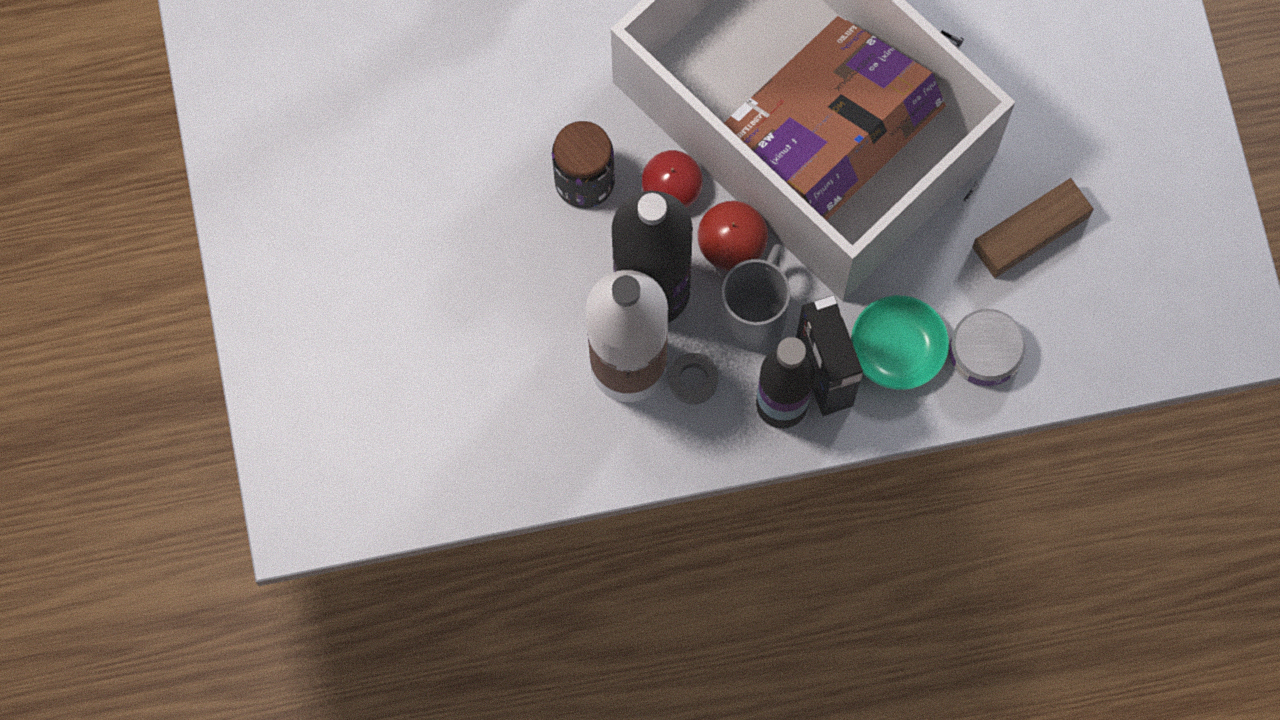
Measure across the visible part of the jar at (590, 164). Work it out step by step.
Real size ≈ 6.8 cm
Edges: (553, 164), (613, 164)
Size in the image = 613 − 553 = 60 px
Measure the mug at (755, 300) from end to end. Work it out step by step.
Real size ≈ 10.8 cm
Edges: (755, 259), (755, 350)
Size in the image = 350 − 259 = 91 px
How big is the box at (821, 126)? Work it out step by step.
Real size ≈ 20.2 cm
Edges: (775, 171), (899, 52)
Size in the image = √((899 − 775)² + (171 − 52)²) = 172 px
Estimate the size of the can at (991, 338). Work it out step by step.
Real size ≈ 8.9 cm
Edges: (970, 381), (1004, 313)
Size in the image = √((1004 − 970)² + (381 − 313)²) = 76 px
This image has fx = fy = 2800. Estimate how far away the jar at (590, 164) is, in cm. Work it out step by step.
Distance from the camera = focal length × real size ÷ size in the image = 2800 × 6.8 ÷ 60 = 317.3 cm
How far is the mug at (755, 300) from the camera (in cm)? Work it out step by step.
Distance from the camera = focal length × real size ÷ size in the image = 2800 × 10.8 ÷ 91 = 332.3 cm
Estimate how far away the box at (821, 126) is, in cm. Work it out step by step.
Distance from the camera = focal length × real size ÷ size in the image = 2800 × 20.2 ÷ 172 = 328.8 cm
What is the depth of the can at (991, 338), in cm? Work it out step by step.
Distance from the camera = focal length × real size ÷ size in the image = 2800 × 8.9 ÷ 76 = 327.9 cm
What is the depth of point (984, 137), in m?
3.145
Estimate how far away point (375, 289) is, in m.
3.250
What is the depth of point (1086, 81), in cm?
331.2
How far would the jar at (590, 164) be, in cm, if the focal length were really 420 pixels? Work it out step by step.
Distance from the camera = focal length × real size ÷ size in the image = 420 × 6.8 ÷ 60 = 47.6 cm
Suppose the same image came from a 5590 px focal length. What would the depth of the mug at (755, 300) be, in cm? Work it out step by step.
Distance from the camera = focal length × real size ÷ size in the image = 5590 × 10.8 ÷ 91 = 663.4 cm
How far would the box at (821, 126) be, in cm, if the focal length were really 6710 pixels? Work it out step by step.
Distance from the camera = focal length × real size ÷ size in the image = 6710 × 20.2 ÷ 172 = 788.0 cm
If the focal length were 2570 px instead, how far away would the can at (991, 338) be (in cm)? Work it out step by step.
Distance from the camera = focal length × real size ÷ size in the image = 2570 × 8.9 ÷ 76 = 301.0 cm
